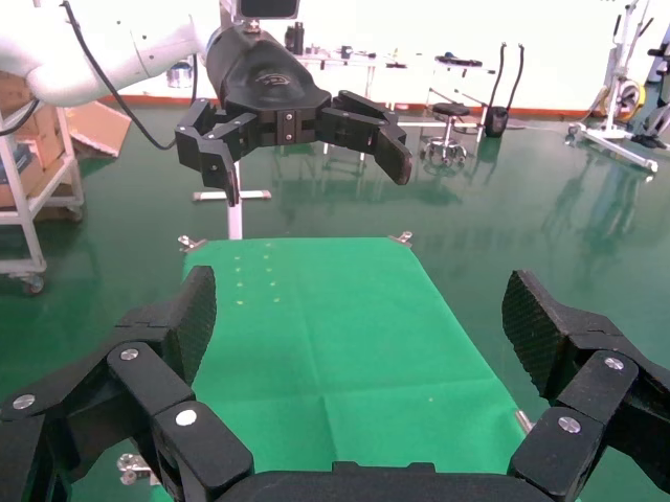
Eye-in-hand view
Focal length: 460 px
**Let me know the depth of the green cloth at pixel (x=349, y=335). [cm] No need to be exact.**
87 cm

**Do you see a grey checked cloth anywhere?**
Nope

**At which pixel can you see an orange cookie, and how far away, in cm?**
I can't see the orange cookie here.

